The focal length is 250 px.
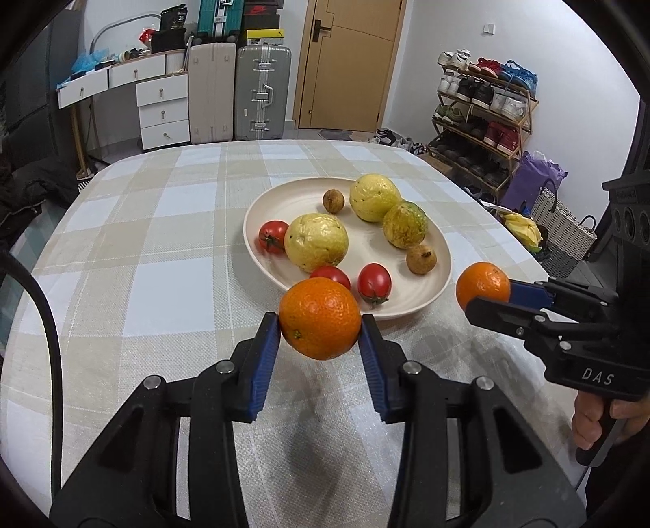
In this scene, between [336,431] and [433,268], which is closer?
[336,431]

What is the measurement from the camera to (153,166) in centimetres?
39.8

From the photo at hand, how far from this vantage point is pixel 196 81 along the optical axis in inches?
51.96

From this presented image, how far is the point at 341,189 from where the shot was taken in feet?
1.182

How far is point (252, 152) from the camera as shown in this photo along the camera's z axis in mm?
474

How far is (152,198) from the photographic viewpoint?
32.1cm

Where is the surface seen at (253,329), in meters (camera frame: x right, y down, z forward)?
(-0.054, 0.062, 0.198)

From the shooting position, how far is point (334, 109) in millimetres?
2582

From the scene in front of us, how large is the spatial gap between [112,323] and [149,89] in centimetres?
191.6

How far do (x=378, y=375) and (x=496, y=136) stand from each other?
1.926 m

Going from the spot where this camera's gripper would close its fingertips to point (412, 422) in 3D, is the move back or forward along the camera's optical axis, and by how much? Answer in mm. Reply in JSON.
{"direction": "back", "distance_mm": 77}

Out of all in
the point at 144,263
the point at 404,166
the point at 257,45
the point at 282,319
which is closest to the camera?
the point at 282,319

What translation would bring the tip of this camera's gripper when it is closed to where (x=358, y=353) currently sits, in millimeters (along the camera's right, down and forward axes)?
(34, 47, 64)

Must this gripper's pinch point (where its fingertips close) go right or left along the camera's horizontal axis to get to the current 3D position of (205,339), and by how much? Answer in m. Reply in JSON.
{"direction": "left", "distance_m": 0.093}

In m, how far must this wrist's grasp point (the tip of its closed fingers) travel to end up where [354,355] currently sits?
0.084

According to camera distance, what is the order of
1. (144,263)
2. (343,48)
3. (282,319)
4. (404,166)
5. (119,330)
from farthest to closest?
1. (343,48)
2. (404,166)
3. (144,263)
4. (119,330)
5. (282,319)

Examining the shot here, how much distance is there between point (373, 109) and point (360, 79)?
46.4cm

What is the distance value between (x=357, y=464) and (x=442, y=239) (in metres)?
0.258

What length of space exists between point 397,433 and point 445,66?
2381 millimetres

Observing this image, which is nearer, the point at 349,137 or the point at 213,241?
the point at 213,241

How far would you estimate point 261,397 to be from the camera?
0.248ft

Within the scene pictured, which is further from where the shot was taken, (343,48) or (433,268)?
(343,48)

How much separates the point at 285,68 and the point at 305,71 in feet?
2.877

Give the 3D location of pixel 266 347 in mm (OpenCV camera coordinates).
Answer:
(-21, 37, 94)

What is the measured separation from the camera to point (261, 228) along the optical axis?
0.897ft

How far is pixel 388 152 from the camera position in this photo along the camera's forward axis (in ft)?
1.997

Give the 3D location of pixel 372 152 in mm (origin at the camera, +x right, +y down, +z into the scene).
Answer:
(136, -260, 583)
